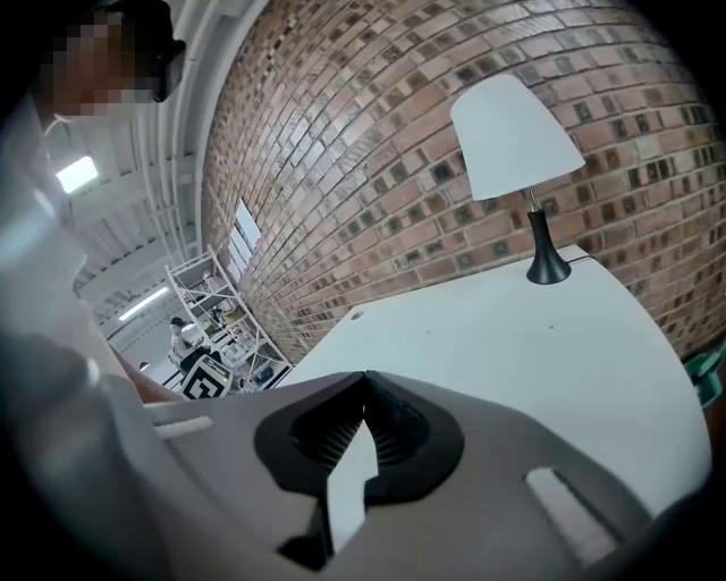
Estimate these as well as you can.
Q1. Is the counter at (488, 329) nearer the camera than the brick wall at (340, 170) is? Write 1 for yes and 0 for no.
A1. 1

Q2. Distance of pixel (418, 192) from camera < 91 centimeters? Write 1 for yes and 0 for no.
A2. 1

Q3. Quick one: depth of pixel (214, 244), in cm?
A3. Roughly 170.0 centimeters

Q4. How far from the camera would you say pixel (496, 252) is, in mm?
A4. Roughly 385 millimeters

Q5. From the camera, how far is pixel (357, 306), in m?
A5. Roughly 0.760 meters

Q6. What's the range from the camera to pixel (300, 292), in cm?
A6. Roughly 101.9 centimeters

